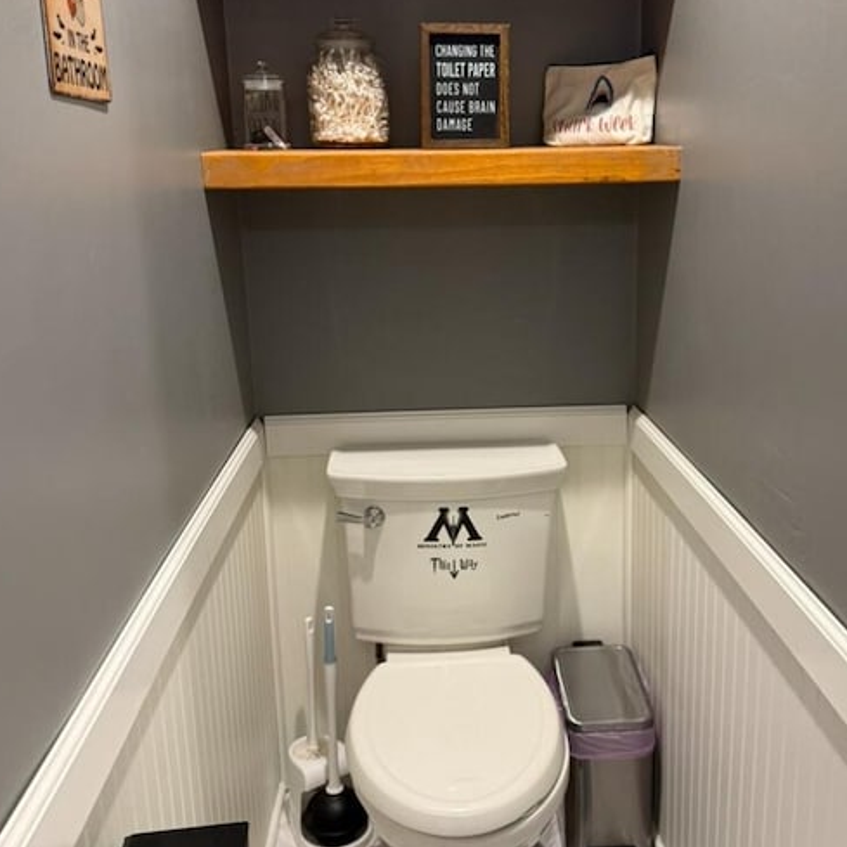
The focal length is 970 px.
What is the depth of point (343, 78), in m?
1.79
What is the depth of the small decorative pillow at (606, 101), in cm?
185.9
